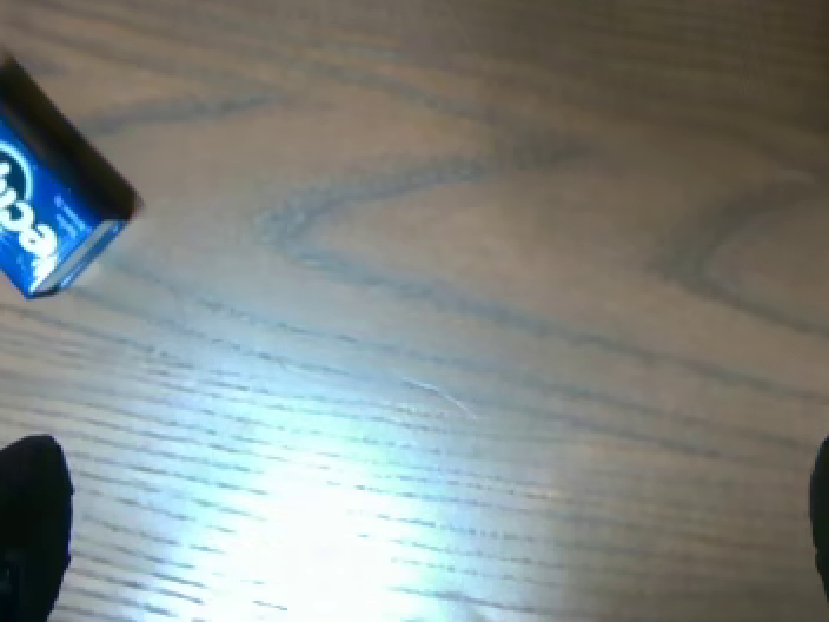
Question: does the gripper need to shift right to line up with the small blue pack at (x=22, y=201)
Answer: no

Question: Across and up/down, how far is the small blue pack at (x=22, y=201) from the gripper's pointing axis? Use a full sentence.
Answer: The gripper should go 13.6 cm to the left and 3.0 cm down.

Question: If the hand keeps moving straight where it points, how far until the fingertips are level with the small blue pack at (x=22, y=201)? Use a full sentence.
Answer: The forward offset of the small blue pack at (x=22, y=201) from the gripper's fingertips along the gripper's pointing direction is 15.7 cm.

